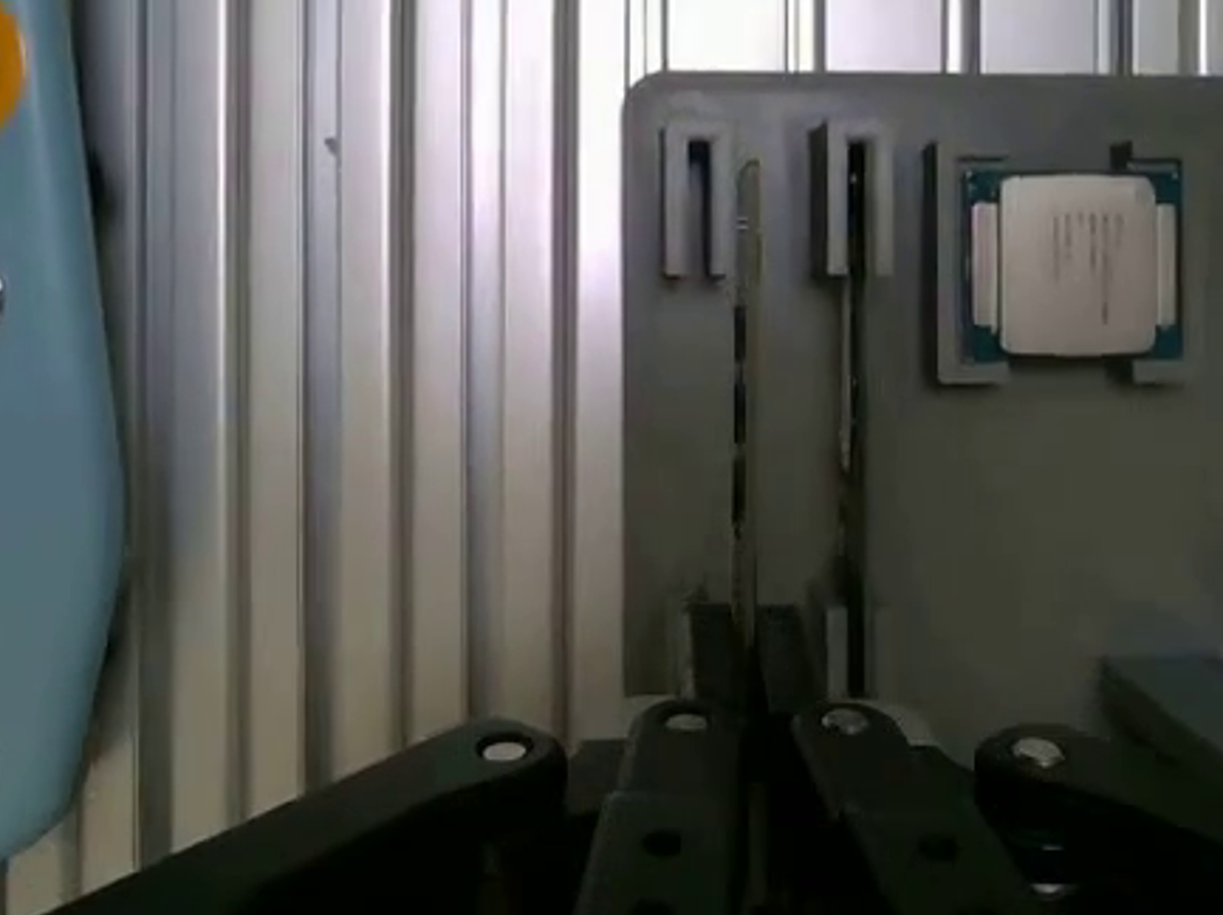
what depth is the square silver processor at
Give it in inches. Roughly is fine.
10
Width across the square silver processor, please. Give it in inches. Roughly is fine.
2
